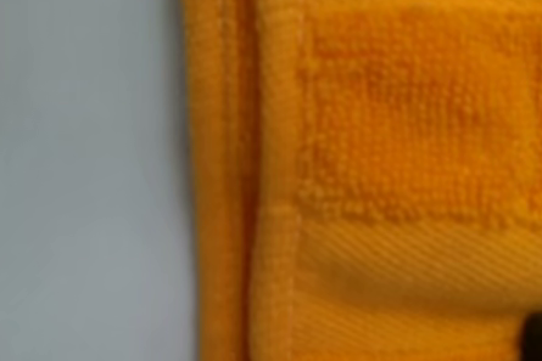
Input: Compute the x-y correction (tool frame, no approach) needed to point the gripper at the towel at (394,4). (in cm)
Output: right by 2.1, up by 5.3
